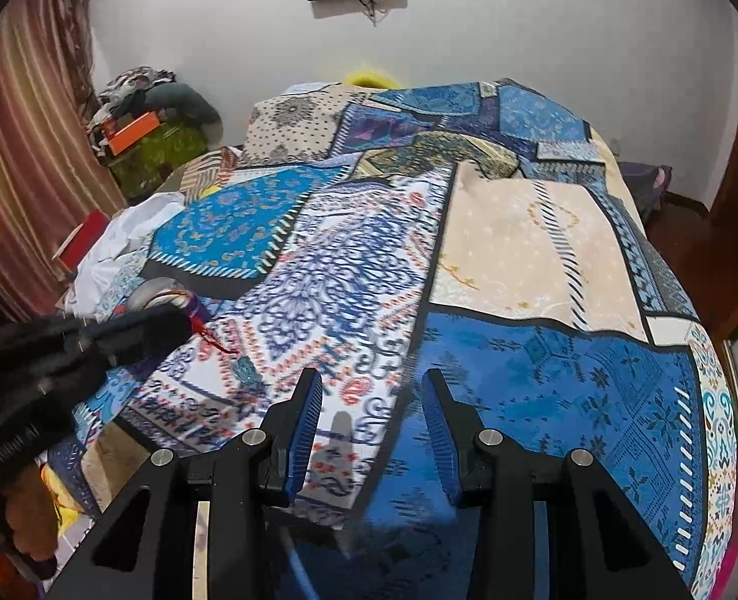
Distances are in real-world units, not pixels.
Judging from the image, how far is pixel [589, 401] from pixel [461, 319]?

8.6 centimeters.

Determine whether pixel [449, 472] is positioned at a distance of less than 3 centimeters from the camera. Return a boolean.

False

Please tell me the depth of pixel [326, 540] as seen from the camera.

8.7 centimeters.

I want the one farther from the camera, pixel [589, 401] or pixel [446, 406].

Pixel [589, 401].

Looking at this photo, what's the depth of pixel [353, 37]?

102.0 centimeters.

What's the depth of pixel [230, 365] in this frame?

17.5 centimeters.

